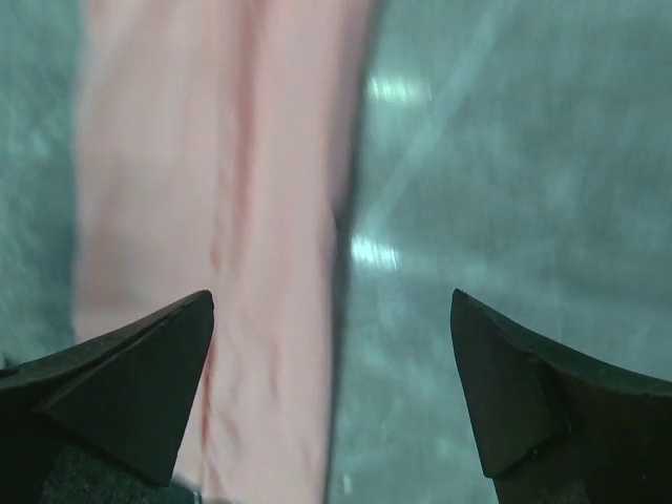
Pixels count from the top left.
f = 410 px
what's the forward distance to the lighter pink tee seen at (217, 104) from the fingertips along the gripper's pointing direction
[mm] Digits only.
146
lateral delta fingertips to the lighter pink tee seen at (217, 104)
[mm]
left 73
